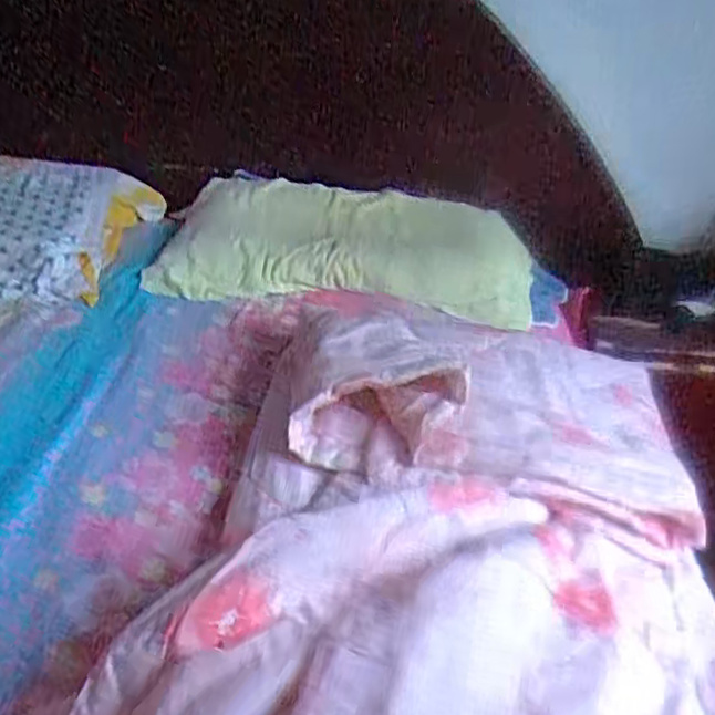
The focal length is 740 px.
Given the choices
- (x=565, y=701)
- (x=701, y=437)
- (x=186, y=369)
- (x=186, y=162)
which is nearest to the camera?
(x=565, y=701)

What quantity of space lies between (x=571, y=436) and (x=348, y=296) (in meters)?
0.54

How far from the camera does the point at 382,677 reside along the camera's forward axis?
0.51 metres

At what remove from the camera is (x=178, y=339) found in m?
1.17

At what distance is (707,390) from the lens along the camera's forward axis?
3.951 feet

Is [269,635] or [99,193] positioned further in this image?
[99,193]

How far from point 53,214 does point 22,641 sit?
88.5 cm

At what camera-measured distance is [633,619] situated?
2.222 feet

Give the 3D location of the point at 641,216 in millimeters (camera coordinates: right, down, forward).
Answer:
(542, -270, 1420)

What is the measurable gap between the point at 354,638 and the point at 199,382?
23.43 inches

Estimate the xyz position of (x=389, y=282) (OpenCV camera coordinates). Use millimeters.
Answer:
(56, -133, 1320)

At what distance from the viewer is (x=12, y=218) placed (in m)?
1.33

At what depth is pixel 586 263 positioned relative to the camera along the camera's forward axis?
1.58 meters

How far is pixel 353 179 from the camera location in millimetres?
1538

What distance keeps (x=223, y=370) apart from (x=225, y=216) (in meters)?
0.54

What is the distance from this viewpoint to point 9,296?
124.7 cm

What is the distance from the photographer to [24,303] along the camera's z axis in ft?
4.03

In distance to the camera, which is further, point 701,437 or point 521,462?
point 701,437

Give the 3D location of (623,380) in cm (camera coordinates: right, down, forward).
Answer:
(36.5, 3.1, 101.8)

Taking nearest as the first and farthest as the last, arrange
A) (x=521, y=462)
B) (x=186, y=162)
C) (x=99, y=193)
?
(x=521, y=462) → (x=99, y=193) → (x=186, y=162)

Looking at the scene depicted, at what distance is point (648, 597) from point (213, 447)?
1.714ft

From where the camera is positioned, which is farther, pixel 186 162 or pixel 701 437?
pixel 186 162

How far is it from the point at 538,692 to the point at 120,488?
1.705 ft
